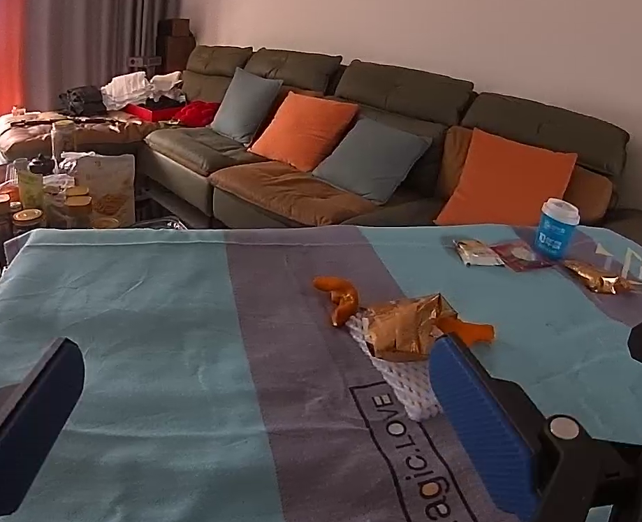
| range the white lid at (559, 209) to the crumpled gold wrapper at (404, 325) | 39 cm |
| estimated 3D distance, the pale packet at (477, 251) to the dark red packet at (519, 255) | 8 cm |
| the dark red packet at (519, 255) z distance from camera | 57 cm |
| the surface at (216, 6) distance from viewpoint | 300 cm |
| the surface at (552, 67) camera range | 158 cm |
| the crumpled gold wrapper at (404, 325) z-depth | 34 cm |
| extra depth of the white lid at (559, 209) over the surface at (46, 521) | 41 cm |
